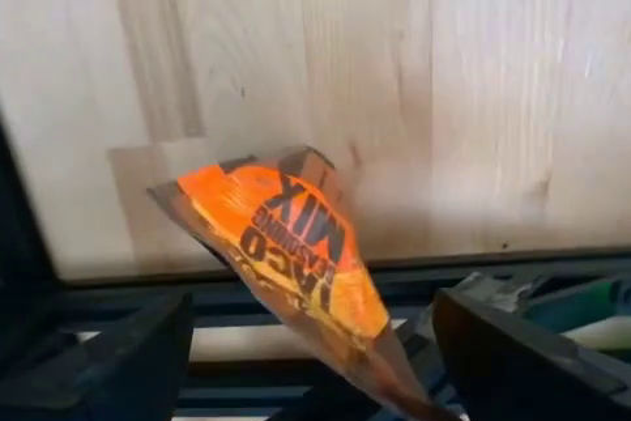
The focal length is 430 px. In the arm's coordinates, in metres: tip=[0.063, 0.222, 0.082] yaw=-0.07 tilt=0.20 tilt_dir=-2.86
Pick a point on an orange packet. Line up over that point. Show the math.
Orange packet: at (302, 267)
Going straight down, the gripper lands at: (328, 286)
Error right in the picture: about -0.007 m
Error up in the picture: about 0.005 m
Picture right, in the arm's axes = (cos(yaw), sin(yaw)) = (cos(-0.07), sin(-0.07)) = (0.998, -0.070)
Picture up, in the arm's axes = (-sin(yaw), cos(yaw)) = (0.070, 0.998)
Move = error right * picture right + error up * picture up = -0.007 * (0.998, -0.070) + 0.005 * (0.070, 0.998) = (-0.007, 0.005) m
Goal = tip + move = (0.063, 0.222) + (-0.007, 0.005) = (0.056, 0.227) m
Distance to move = sqrt((-0.007)^2 + 0.005^2) = 0.009 m
Already lined up (within 0.02 m)? 0.009 < 0.02, so yes
